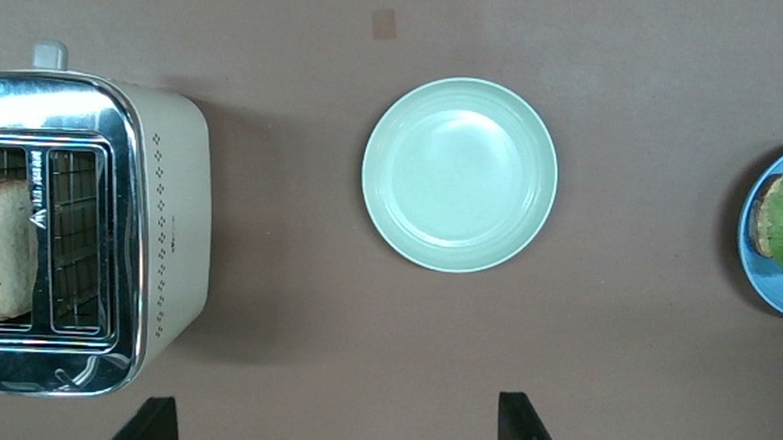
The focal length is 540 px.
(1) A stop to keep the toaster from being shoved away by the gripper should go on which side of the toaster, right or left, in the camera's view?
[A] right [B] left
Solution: [B] left
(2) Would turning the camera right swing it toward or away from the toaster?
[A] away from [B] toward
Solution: [A] away from
